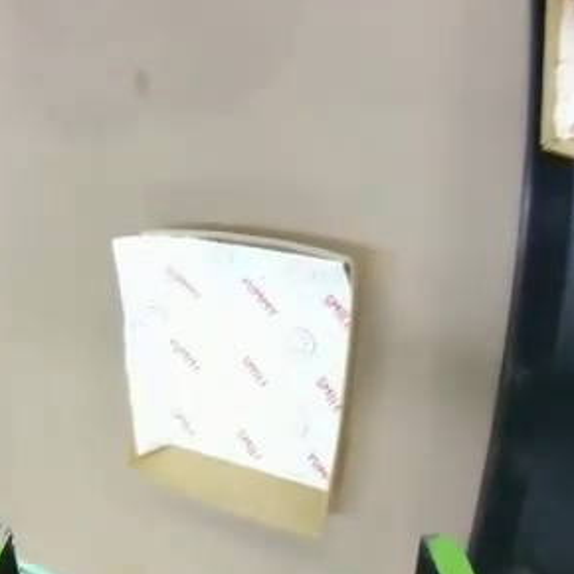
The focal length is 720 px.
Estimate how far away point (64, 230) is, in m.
0.45
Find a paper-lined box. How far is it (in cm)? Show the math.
Position in the image: (234, 321)
Opposite edges: (219, 508), (236, 233)
Apparent size = sqrt((236 - 219)^2 + (508 - 233)^2) = 276 px
Actual size ≈ 15.2 cm
Distance from the camera = focal length * actual size / apparent size = 720 * 15.2 / 276 = 39.7 cm
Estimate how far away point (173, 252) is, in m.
0.38
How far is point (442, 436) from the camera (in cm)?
34.1
